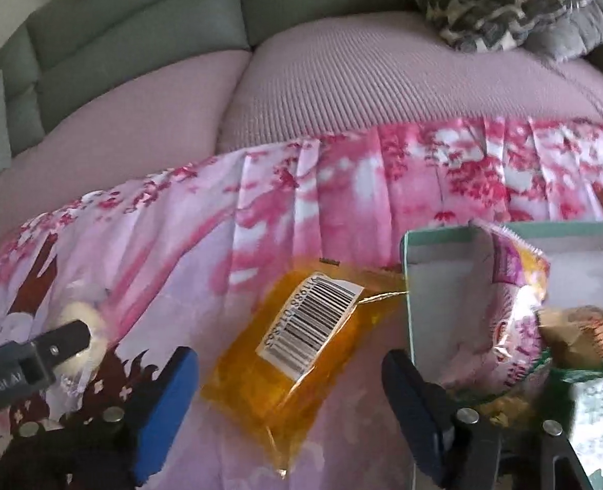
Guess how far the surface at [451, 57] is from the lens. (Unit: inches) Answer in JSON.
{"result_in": 13.8}
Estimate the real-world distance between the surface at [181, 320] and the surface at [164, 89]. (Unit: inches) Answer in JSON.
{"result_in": 21.9}
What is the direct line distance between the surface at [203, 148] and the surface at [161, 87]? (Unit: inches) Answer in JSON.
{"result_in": 12.0}
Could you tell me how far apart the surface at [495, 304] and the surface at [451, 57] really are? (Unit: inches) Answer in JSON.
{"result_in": 15.3}
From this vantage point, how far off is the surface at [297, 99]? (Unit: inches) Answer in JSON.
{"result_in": 14.4}
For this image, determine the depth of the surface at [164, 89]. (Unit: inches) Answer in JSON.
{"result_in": 21.8}
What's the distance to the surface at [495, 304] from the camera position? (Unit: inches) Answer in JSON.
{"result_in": 4.8}
